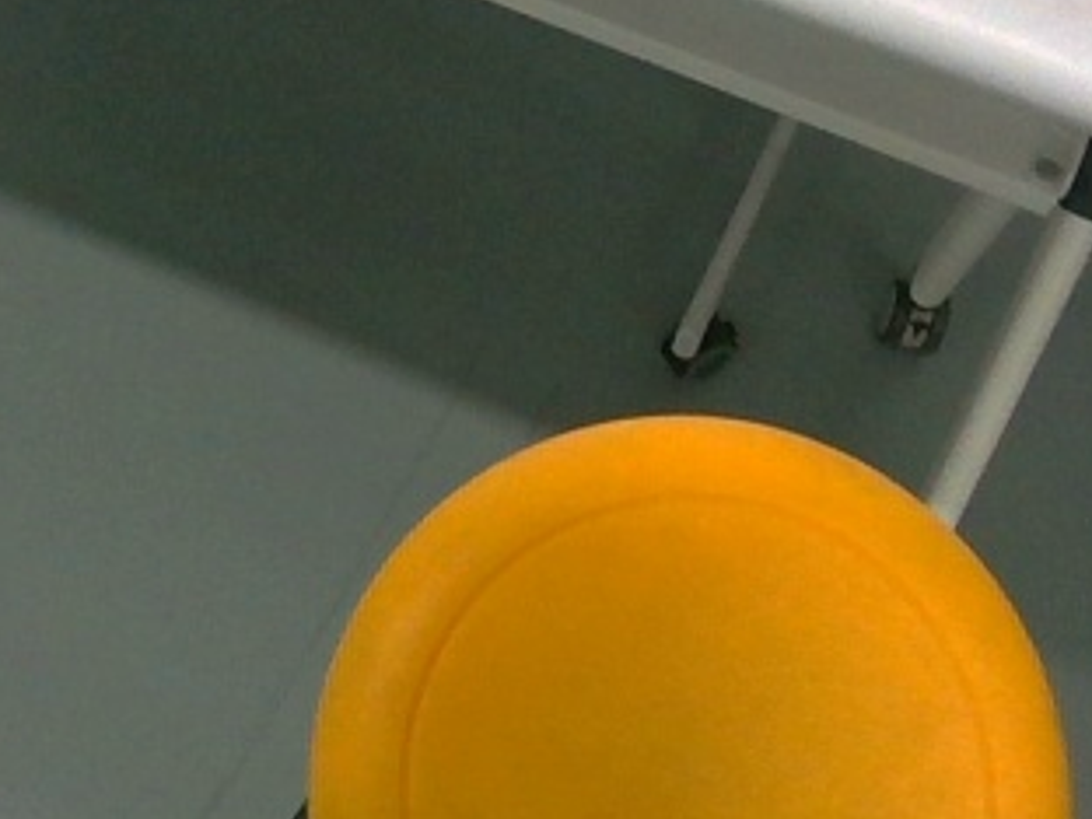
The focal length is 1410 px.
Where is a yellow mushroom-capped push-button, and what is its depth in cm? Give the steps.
Pixel: (691, 799)
Edge pixels: (309, 808), (1072, 808)
Span in pixels = 1072 - 309 = 763 px
True span ≈ 3.7 cm
Depth = focal length × true span / span in pixels = 1410 × 3.7 / 763 = 6.8 cm
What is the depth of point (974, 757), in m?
0.068
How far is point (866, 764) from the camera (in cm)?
6.8
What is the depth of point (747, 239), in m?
1.191
